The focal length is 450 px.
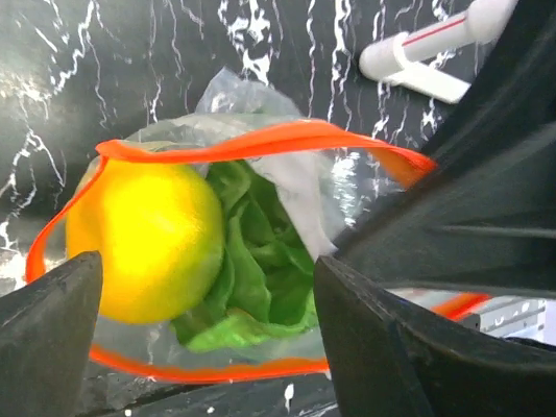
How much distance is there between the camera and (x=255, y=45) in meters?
0.38

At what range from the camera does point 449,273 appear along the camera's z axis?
0.16 meters

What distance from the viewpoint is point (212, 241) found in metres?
0.18

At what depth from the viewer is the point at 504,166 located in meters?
0.13

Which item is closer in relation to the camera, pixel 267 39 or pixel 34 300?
pixel 34 300

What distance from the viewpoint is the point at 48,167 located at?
281 mm

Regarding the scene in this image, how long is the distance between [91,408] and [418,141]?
1.416 feet

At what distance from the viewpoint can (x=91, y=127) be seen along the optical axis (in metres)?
0.30

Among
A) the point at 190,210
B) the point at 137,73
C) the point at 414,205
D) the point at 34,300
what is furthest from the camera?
the point at 137,73

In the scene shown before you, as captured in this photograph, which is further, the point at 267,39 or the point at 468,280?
the point at 267,39

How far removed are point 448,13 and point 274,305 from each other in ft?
1.61

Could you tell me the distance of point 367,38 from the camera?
46.7 cm

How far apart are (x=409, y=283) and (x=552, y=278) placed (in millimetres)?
44

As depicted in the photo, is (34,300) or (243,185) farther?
(243,185)

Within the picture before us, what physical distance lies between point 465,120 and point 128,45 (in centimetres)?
24.8

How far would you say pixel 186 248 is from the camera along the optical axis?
0.557 feet

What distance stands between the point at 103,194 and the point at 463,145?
12.6 centimetres

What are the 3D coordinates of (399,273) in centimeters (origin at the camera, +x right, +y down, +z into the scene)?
(3.9, 2.2, 15.6)

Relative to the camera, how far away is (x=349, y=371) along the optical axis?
11.5cm

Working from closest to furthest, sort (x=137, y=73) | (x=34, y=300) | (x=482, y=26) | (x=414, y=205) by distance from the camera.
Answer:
(x=34, y=300) → (x=414, y=205) → (x=137, y=73) → (x=482, y=26)

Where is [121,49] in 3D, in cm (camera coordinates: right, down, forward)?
(-11.1, -11.3, 30.6)

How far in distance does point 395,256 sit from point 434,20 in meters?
0.47

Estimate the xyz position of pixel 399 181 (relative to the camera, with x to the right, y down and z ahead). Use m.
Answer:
(0.038, -0.008, 0.150)
